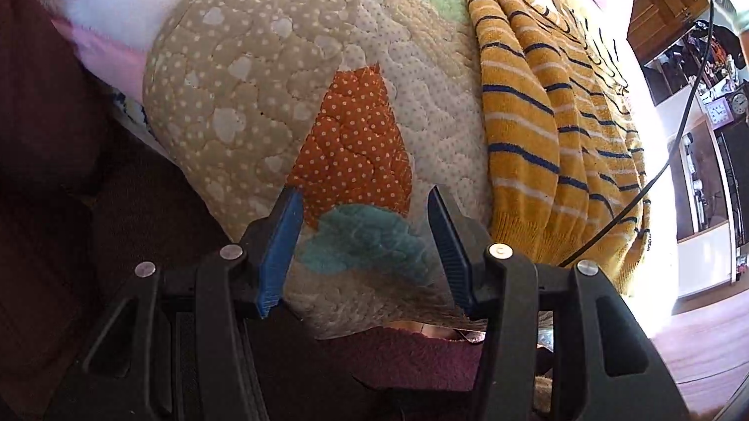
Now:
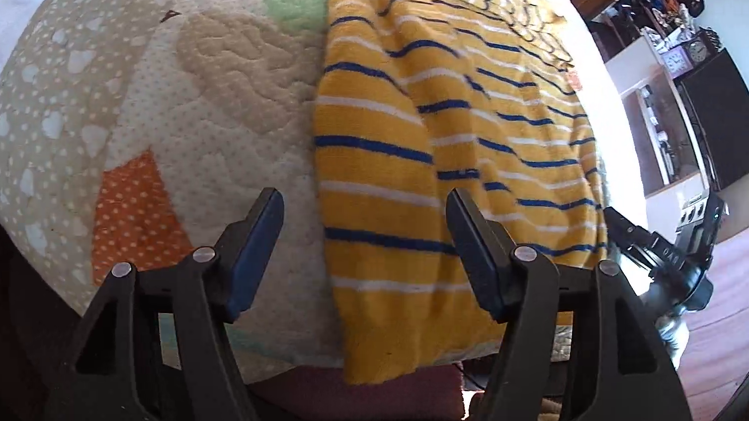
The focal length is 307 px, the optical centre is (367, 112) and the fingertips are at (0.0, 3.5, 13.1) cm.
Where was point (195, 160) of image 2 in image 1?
[409, 80]
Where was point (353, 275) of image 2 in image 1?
[509, 179]
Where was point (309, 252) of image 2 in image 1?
[477, 164]
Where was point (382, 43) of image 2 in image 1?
[514, 39]
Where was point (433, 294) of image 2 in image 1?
[551, 208]
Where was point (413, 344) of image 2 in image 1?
[535, 248]
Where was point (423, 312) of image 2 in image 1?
[545, 220]
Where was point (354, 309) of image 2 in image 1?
[508, 207]
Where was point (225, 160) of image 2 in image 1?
[428, 86]
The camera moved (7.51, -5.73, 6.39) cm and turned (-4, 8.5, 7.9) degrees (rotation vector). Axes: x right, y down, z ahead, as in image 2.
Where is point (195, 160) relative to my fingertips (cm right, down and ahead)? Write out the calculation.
In image 1: (409, 80)
Lens distortion: too large to triangulate
Depth by eye ≈ 13.1 cm
Right of the camera ≈ -8.4 cm
Down from the camera ≈ 2.3 cm
Offset = (right, down, depth) - fingertips = (-8.4, 2.3, 13.1) - (0.0, 3.5, 13.1) = (-8.4, -1.2, 0.0) cm
Would the fingertips close on that exact spot? no
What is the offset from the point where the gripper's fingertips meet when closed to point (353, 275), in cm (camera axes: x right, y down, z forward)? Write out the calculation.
In image 1: (509, 179)
Lens distortion: too large to triangulate
Depth by eye ≈ 13.0 cm
Right of the camera ≈ -0.7 cm
Down from the camera ≈ 7.7 cm
Offset = (right, down, depth) - fingertips = (-0.7, 7.7, 13.0) - (0.0, 3.5, 13.1) = (-0.7, 4.2, -0.1) cm
Would the fingertips close on that exact spot? no
